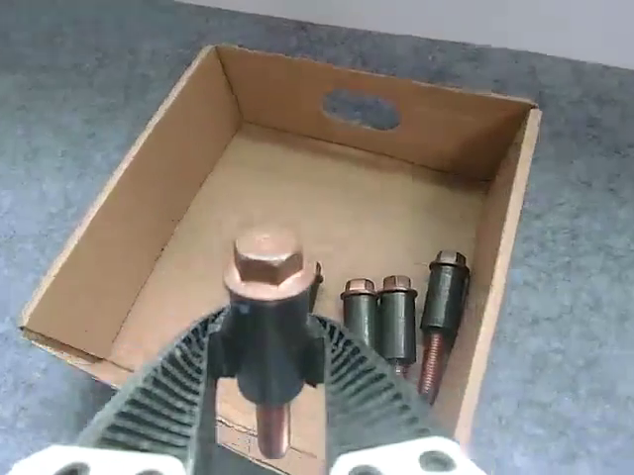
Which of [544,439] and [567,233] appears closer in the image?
[544,439]

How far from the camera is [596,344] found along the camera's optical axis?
225mm

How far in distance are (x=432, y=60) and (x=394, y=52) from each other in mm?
29

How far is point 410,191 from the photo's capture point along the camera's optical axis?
280 millimetres

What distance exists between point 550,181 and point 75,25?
41.2 cm

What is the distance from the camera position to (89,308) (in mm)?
232

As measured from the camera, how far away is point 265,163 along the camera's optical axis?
30.5 cm

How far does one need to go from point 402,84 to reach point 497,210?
3.26 inches

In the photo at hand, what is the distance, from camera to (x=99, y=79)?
36.9 centimetres

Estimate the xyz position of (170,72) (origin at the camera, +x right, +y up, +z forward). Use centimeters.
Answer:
(-11.1, 12.4, 36.0)

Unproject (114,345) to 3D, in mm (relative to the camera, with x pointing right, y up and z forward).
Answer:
(-111, -67, 258)

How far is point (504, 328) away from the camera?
23.5cm

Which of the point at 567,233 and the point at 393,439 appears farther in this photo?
the point at 567,233

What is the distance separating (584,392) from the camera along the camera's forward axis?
0.708 ft

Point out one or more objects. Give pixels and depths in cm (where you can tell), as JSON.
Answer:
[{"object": "dark sleeve", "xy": [268, 351], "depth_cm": 10.7}, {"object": "copper bolt", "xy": [263, 258]}, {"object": "box", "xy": [139, 198], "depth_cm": 24.8}]

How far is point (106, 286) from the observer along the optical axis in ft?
0.786

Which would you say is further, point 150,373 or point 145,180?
point 145,180

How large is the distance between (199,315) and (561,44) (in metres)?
0.293
